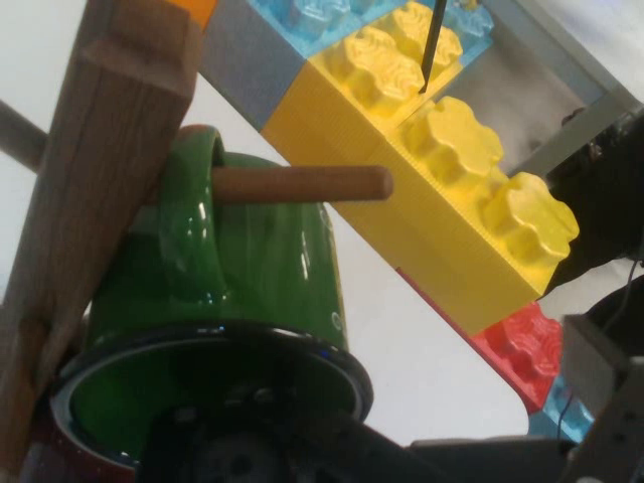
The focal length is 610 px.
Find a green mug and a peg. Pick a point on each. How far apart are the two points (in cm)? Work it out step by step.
Green mug: at (252, 273), depth ≈ 16.7 cm
Peg: at (302, 184), depth ≈ 15.1 cm
Gap in the image plane ≈ 2.7 cm
Depth gap = 16.7 - 15.1 = 1.6 cm
Total distance = √(gap in the image plane² + depth gap²) = √(2.7² + 1.6²) = 3.1 cm
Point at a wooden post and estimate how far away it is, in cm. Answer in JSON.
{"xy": [101, 201], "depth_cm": 14.3}
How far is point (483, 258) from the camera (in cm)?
84.8
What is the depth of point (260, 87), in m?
0.884
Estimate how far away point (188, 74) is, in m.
0.120
